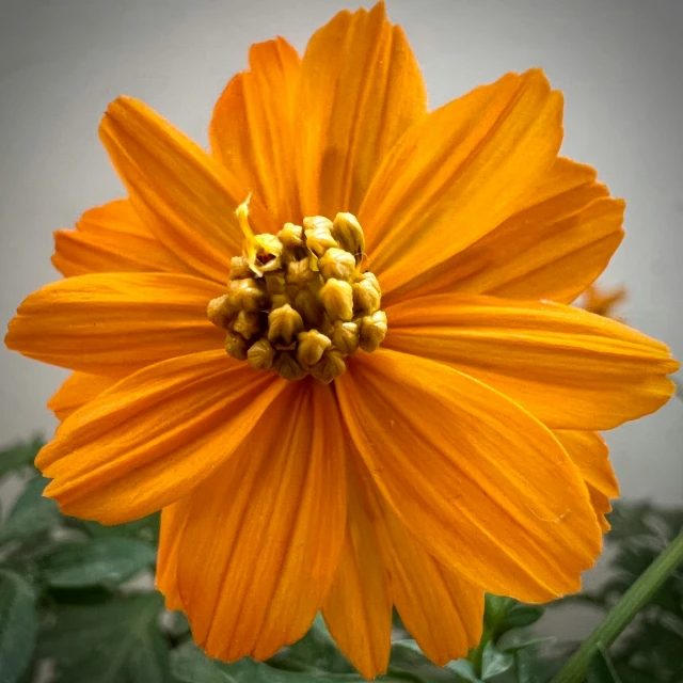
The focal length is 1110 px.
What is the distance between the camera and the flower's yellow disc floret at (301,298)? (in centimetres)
8.2
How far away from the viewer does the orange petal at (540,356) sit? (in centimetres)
8.3
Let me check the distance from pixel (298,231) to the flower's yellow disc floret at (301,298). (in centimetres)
0.5
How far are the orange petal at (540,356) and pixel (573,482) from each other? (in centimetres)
1.0
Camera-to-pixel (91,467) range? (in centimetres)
8.3
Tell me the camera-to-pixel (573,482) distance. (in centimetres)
8.0
